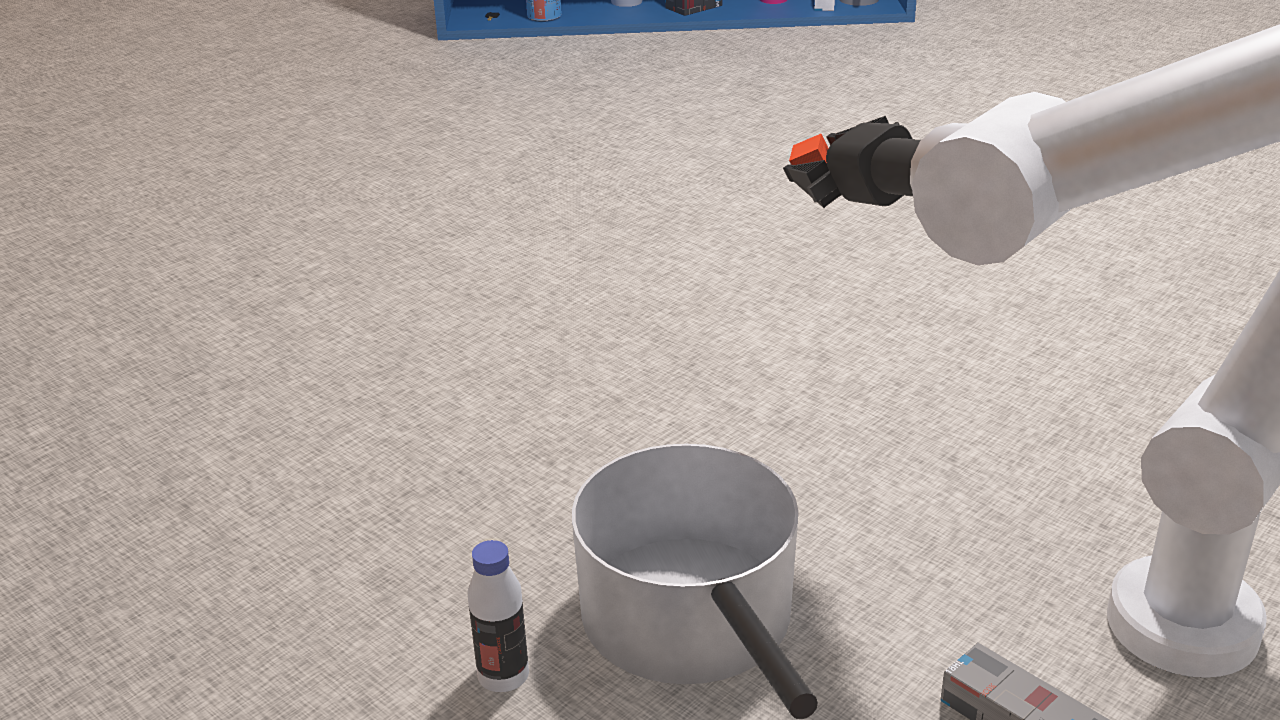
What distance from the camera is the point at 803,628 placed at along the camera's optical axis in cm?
125.1

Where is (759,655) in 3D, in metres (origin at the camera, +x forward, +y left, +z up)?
(1.044, -0.090, -0.224)

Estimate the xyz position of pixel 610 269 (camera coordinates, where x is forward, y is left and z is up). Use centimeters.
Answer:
(183.6, 3.9, 12.1)

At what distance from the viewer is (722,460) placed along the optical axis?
51.10 inches

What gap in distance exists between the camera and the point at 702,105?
2314 mm

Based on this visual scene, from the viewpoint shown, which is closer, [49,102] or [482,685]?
[482,685]

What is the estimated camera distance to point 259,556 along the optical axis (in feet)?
4.448

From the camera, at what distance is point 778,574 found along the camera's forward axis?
3.861 ft

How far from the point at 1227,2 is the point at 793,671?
217.7 cm

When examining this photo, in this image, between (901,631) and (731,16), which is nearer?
(901,631)

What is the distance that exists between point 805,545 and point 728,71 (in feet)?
4.254

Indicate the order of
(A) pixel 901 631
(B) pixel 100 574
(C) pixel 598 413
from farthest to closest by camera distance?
(C) pixel 598 413, (B) pixel 100 574, (A) pixel 901 631

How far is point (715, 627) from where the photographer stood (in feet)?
3.814

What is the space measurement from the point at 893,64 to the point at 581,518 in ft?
4.806

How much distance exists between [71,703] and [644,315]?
0.813m

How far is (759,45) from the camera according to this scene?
8.378 feet

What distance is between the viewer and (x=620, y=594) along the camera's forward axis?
1.162 m
